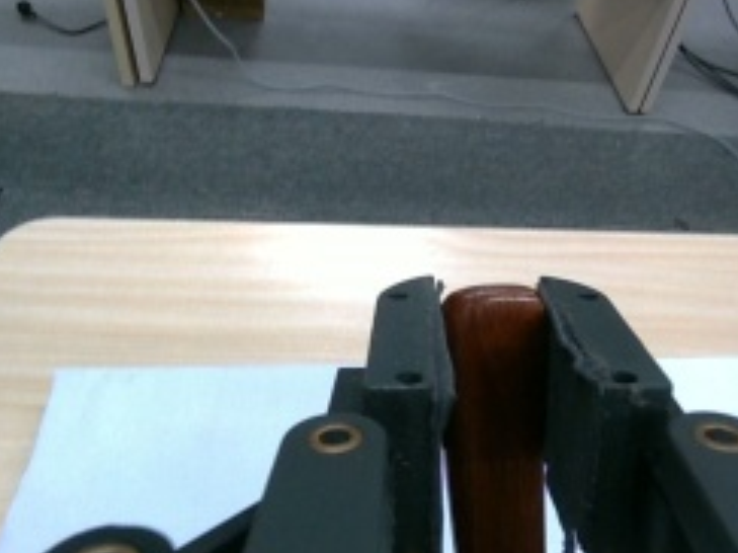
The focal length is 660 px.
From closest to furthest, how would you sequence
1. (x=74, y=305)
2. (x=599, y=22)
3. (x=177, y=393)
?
(x=177, y=393) < (x=74, y=305) < (x=599, y=22)

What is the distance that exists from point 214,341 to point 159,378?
1.51 inches

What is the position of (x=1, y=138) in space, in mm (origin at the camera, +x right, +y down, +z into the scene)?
(-727, -275, 1385)

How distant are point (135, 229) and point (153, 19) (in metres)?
1.400

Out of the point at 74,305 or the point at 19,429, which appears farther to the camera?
the point at 74,305

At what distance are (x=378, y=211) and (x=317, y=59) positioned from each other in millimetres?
595

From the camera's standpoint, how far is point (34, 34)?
1.670 m

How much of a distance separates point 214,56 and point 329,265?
4.936 feet

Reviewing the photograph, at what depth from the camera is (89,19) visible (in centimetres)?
173.4

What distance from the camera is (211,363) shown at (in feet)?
0.891

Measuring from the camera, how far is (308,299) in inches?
11.68

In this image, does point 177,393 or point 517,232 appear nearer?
point 177,393

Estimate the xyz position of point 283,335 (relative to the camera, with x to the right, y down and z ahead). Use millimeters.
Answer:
(-35, 25, 282)

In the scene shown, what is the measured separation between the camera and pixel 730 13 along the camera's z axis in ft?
6.710

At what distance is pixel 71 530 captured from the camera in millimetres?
205

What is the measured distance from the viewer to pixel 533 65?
1779mm

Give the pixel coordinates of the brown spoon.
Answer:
(496,423)

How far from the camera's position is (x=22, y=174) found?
4.303ft
